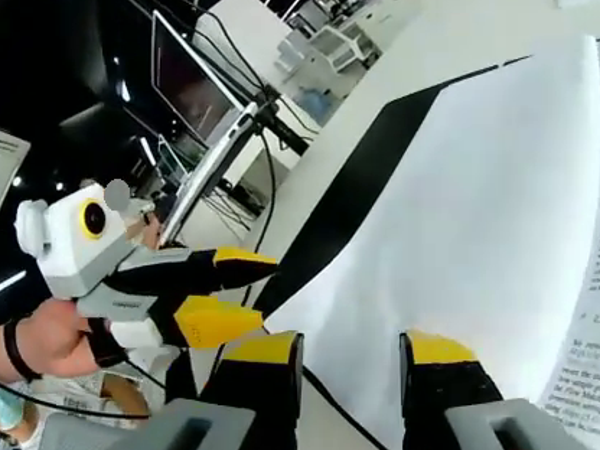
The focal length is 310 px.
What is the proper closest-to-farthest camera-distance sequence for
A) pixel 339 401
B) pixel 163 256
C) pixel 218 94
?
pixel 339 401, pixel 163 256, pixel 218 94

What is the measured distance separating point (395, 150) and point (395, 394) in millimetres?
226

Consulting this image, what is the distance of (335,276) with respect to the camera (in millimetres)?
236

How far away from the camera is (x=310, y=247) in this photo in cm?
30.2

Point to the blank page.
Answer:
[478, 214]

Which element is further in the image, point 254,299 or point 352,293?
point 254,299

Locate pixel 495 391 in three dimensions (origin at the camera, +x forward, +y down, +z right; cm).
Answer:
(6.0, 4.6, 5.0)

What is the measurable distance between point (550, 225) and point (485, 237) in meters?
0.04

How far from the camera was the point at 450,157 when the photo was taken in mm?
203

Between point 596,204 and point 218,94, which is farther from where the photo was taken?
point 218,94

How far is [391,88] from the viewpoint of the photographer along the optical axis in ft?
1.34

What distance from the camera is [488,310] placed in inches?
4.42

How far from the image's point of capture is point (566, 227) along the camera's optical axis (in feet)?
0.32

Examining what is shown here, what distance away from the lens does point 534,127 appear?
0.14 metres

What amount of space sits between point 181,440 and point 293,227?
327 millimetres

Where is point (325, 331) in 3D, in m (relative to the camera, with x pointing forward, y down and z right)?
(0.205, 0.075, 0.016)

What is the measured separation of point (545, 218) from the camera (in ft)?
0.35

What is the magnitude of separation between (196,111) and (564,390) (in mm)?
685
